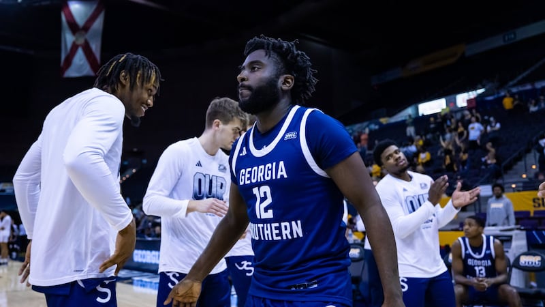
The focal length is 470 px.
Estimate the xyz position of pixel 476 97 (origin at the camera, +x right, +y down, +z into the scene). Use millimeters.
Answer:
(7479, -2060, 17312)

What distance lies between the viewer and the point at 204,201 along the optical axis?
298cm

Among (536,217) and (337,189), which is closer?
(337,189)

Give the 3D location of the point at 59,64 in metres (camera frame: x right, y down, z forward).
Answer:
(-10.30, -4.30, 22.86)

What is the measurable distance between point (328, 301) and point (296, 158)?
0.54 metres

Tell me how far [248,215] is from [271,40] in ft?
2.58

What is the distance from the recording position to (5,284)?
8438mm

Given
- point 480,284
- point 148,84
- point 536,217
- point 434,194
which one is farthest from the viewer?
point 536,217

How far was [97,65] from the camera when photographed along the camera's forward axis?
1770 cm

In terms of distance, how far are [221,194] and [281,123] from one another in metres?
1.71

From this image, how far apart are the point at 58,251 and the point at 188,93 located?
21.8 meters

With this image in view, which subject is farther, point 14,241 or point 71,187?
point 14,241

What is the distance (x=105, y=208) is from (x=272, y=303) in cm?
76

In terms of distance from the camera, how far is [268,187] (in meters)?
1.87

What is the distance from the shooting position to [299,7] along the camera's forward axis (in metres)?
19.2

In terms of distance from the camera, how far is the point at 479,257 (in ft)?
18.6

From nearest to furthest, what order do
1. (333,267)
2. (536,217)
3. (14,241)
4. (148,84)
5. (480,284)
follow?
(333,267), (148,84), (480,284), (536,217), (14,241)

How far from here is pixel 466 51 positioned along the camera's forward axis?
74.4 ft

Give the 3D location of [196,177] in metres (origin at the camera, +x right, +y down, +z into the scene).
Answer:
(-0.55, 0.17, 3.41)

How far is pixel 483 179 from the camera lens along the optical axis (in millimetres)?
11906

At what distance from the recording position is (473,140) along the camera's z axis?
1441 cm

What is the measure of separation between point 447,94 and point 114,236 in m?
20.6
